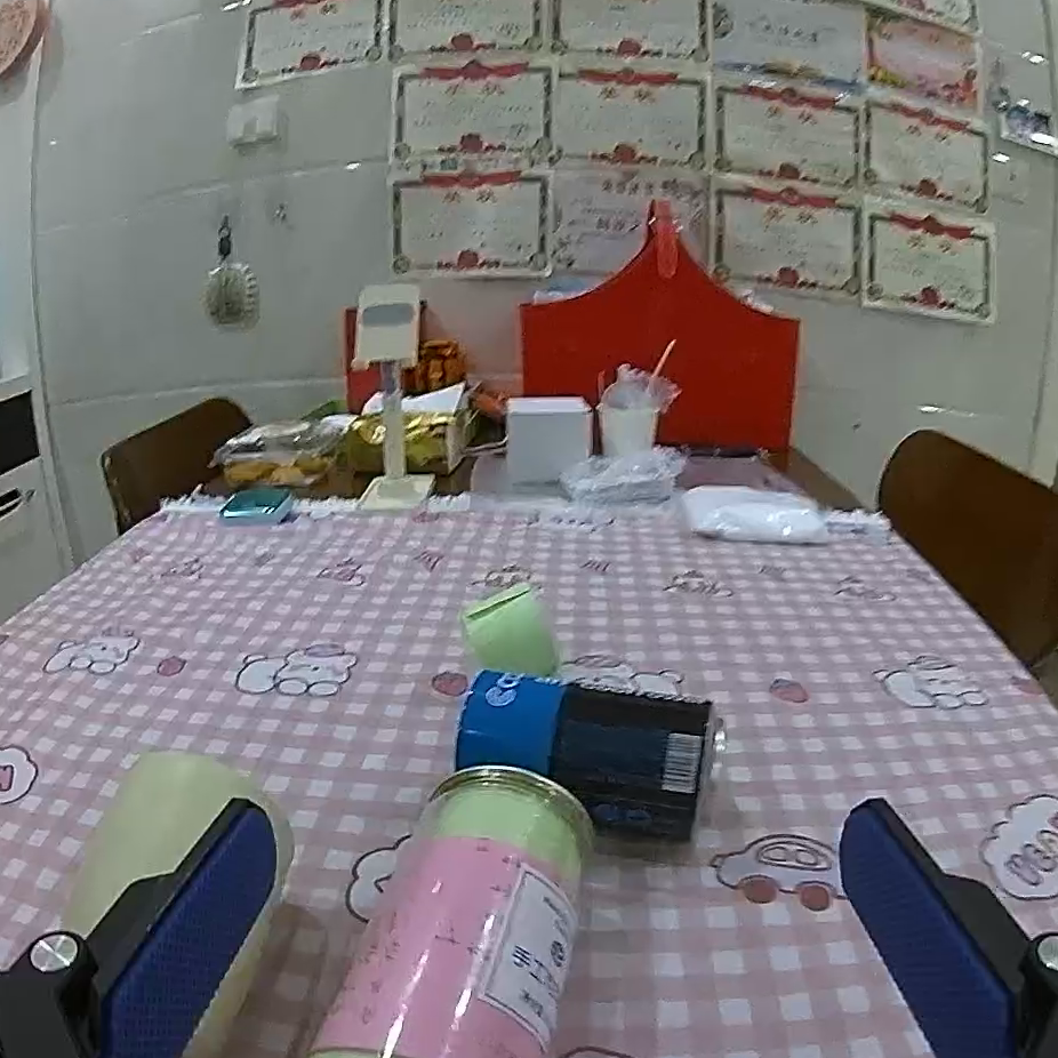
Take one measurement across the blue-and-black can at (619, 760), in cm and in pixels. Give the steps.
True span ≈ 10.8 cm
Edges: (457, 737), (710, 774)
Span in pixels = √((710 - 457)² + (774 - 737)²) = 256 px
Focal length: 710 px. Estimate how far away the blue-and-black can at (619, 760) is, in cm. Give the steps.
Depth = focal length · true span / span in pixels = 710 · 10.8 / 256 = 30.0 cm
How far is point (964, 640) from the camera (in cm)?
48.5
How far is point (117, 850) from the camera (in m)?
0.199
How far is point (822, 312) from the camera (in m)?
1.099
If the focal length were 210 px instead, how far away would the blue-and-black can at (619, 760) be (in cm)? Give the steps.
Depth = focal length · true span / span in pixels = 210 · 10.8 / 256 = 8.9 cm
